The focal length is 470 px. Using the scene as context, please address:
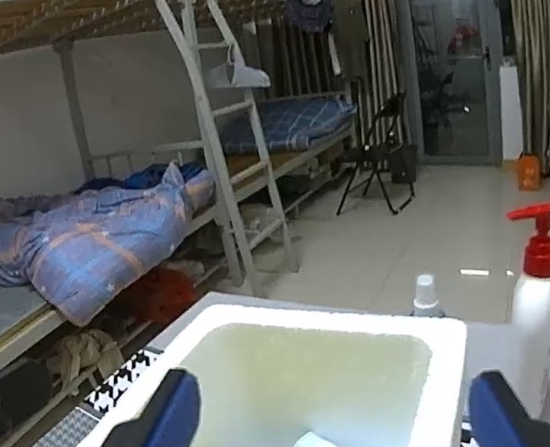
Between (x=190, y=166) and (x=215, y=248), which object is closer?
(x=190, y=166)

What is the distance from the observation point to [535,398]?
0.312 metres

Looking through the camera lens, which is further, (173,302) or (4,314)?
(173,302)

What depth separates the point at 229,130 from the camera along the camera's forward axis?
3.446 meters

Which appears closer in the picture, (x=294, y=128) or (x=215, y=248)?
(x=215, y=248)

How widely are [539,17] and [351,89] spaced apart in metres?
1.681

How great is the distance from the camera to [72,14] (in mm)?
1798

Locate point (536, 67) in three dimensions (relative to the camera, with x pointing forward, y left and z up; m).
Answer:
(3.009, -1.963, 1.242)

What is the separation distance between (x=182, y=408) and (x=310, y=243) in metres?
2.620

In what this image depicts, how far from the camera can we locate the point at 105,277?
4.563 feet

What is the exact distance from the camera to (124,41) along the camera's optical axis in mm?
2816

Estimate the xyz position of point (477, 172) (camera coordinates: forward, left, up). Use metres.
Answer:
(3.515, -1.641, 0.433)

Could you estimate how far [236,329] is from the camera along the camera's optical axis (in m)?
0.291

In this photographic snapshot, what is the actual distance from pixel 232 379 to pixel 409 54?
3.846 m

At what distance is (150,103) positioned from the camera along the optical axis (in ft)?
10.042

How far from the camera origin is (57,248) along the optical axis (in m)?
1.388

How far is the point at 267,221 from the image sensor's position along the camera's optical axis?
7.809ft

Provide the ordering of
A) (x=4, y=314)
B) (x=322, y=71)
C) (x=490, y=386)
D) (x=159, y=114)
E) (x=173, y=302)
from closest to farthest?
(x=490, y=386) → (x=4, y=314) → (x=173, y=302) → (x=159, y=114) → (x=322, y=71)

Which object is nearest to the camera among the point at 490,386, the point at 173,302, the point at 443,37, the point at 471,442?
the point at 490,386

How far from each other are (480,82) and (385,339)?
12.534ft

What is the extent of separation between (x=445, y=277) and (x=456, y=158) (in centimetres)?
208.2

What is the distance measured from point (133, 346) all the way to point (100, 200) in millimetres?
628

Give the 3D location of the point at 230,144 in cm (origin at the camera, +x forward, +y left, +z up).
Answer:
(326.6, 31.9, 55.8)
